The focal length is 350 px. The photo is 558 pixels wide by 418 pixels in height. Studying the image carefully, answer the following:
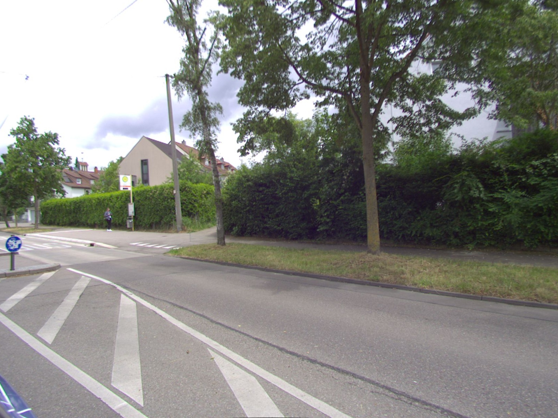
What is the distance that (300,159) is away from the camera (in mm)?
13801

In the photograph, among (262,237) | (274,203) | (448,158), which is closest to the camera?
(448,158)

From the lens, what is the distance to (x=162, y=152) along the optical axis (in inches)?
2072

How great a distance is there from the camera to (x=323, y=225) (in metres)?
13.3

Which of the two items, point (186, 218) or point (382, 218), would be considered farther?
point (186, 218)

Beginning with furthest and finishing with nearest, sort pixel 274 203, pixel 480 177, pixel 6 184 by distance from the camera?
1. pixel 6 184
2. pixel 274 203
3. pixel 480 177

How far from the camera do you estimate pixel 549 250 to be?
9286 mm

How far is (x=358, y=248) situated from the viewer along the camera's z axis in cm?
1265

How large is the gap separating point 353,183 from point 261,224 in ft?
15.0

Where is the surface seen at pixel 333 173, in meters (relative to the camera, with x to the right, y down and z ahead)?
(2.04, -1.30, 13.13)

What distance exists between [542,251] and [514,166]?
2.32 metres

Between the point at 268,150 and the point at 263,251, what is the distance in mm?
4685

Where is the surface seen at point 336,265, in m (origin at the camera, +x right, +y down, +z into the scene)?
(1.46, 1.40, 8.82)

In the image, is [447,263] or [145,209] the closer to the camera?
[447,263]

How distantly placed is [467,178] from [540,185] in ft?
5.52

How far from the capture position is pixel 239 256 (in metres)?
11.4

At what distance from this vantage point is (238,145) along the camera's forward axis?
10607 mm

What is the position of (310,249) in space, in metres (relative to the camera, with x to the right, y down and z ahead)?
(1.23, 1.51, 13.41)

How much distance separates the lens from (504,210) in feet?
31.9

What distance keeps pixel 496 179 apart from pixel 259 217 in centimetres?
893

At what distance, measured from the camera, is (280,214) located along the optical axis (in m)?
14.8

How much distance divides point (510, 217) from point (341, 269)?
5.02m

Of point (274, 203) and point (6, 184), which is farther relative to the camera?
point (6, 184)
